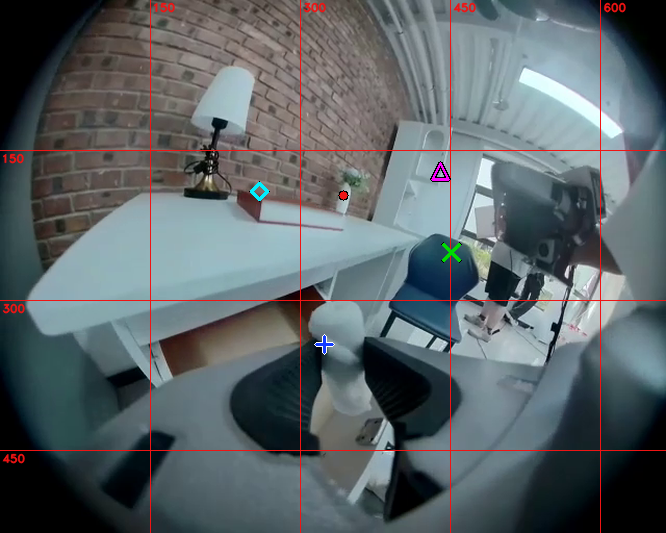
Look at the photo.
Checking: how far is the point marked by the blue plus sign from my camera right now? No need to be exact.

10 centimeters

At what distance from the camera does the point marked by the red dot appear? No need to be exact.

94 centimeters

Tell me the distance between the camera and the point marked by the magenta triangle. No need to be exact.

119 centimeters

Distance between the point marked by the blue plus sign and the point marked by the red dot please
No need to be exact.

98 centimeters

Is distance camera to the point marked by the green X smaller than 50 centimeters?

no

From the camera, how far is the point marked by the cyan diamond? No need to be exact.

63 centimeters

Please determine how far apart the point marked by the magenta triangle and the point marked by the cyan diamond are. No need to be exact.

156 centimeters

